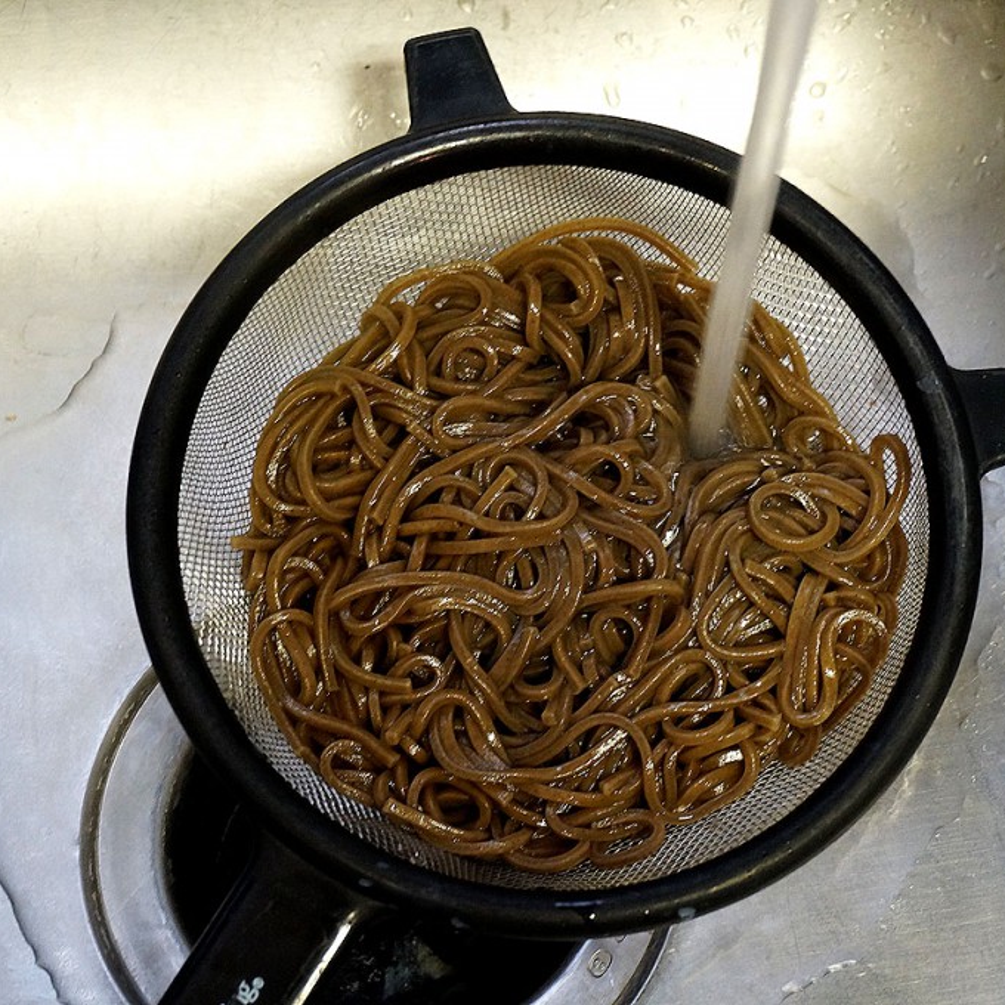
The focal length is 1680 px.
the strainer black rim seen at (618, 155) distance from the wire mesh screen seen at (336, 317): 7.4 cm
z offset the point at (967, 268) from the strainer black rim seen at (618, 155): 9.8 cm
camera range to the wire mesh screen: 36.1 cm
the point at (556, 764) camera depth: 33.6 cm
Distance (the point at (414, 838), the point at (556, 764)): 3.2 cm
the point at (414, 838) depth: 32.4 cm
